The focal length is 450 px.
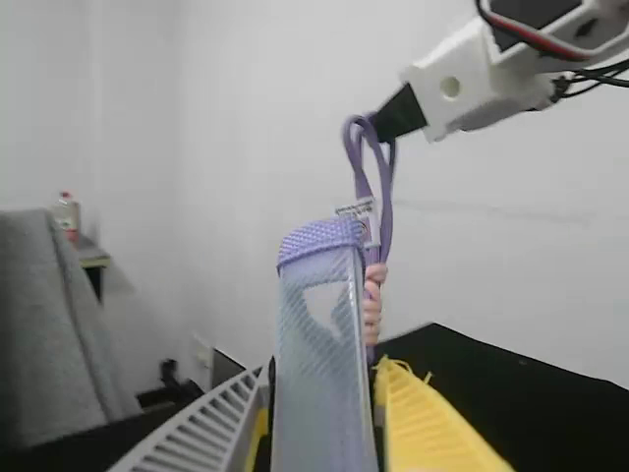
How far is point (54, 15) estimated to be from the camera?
169.4 centimetres

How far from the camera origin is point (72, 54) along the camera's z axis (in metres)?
1.737

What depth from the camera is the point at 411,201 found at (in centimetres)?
93.2

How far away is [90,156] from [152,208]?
1.037 feet

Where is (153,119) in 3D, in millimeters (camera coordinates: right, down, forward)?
(-618, -460, 1842)

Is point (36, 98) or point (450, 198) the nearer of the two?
point (450, 198)

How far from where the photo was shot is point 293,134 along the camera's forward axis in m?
1.241

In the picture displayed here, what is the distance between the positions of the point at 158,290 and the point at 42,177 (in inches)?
25.25

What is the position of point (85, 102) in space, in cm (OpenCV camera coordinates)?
(-87.0, -51.0, 178.2)

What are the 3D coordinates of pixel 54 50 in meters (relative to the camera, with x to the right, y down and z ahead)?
(-0.955, -0.691, 1.713)

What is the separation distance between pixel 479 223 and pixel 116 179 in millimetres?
1503

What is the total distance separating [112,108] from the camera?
1.795 m

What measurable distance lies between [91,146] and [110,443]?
63.52 inches

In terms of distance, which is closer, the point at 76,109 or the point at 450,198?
the point at 450,198

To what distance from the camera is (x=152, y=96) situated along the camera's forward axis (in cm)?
182.9

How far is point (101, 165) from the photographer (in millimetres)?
1813

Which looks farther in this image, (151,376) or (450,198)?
(151,376)

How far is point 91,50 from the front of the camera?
175.1 centimetres

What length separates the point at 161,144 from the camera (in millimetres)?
1863

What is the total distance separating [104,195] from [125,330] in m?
0.582

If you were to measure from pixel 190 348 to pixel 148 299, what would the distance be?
0.288 meters
